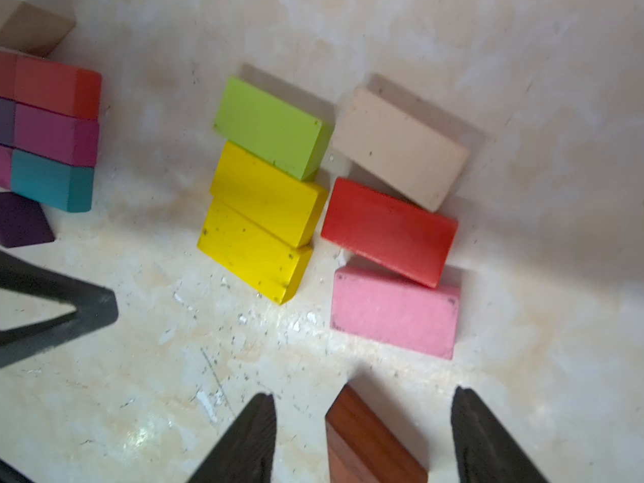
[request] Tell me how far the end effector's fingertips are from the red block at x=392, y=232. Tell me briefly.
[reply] Straight-line range from the fingertips to the red block at x=392, y=232: 0.08 m.
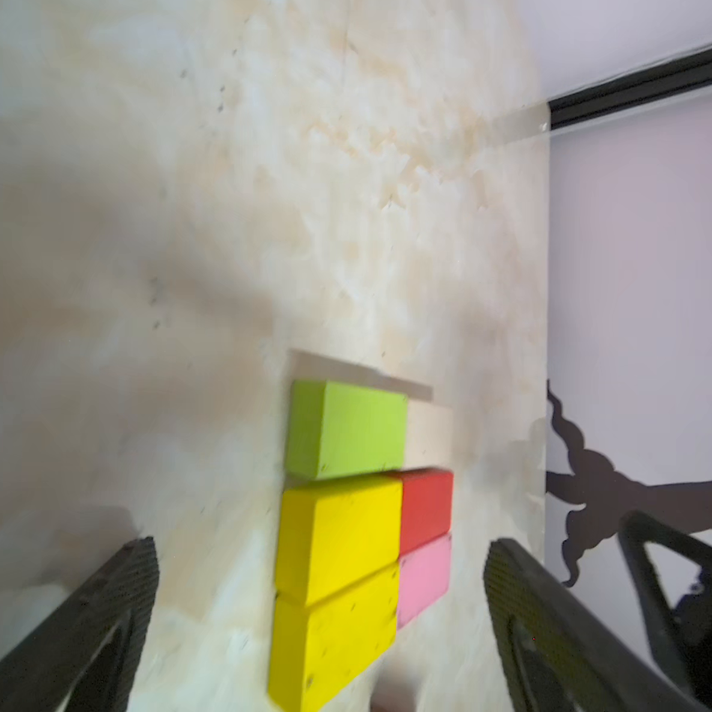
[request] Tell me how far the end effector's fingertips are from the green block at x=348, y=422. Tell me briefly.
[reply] Straight-line range from the fingertips to the green block at x=348, y=422: 0.05 m.
